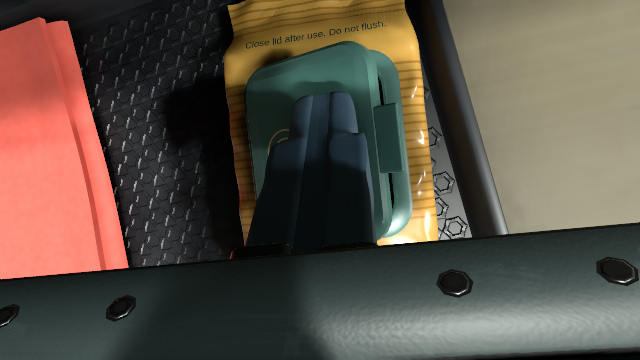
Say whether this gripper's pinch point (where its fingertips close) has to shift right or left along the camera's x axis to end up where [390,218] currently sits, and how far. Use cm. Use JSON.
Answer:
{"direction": "right", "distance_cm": 2.3}

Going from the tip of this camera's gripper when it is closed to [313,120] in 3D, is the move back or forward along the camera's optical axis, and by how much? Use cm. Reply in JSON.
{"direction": "back", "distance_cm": 2.0}

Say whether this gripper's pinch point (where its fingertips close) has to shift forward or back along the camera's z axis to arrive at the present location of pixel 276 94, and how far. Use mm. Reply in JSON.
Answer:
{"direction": "forward", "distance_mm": 23}

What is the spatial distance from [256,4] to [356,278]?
0.174m

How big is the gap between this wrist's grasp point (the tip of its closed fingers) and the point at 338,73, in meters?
0.019

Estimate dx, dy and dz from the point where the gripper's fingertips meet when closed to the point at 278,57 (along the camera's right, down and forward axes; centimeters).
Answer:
(-2.1, -3.3, 3.8)

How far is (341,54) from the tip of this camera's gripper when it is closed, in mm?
25

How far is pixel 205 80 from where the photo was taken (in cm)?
22.3

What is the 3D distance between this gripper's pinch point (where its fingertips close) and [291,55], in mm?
52

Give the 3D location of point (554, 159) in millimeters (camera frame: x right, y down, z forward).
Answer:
(112, -10, 204)

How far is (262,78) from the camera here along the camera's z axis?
178mm

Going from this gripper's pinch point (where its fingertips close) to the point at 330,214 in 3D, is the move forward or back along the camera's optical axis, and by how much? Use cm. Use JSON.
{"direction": "back", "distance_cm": 5.8}

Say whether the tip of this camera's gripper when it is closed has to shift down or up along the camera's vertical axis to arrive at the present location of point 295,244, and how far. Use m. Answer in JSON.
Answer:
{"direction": "down", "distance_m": 0.035}

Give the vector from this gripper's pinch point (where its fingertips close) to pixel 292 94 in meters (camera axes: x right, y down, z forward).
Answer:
(-0.013, -0.012, 0.019)

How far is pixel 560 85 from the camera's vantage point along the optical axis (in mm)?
202

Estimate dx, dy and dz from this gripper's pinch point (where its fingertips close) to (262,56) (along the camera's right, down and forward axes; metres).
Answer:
(-0.028, -0.033, 0.039)

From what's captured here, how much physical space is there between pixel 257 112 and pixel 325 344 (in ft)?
0.455

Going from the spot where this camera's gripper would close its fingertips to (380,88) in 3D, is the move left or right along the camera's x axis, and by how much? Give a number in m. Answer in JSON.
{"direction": "right", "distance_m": 0.024}

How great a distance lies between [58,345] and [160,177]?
176 mm

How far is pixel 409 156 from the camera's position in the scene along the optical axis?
18.3cm
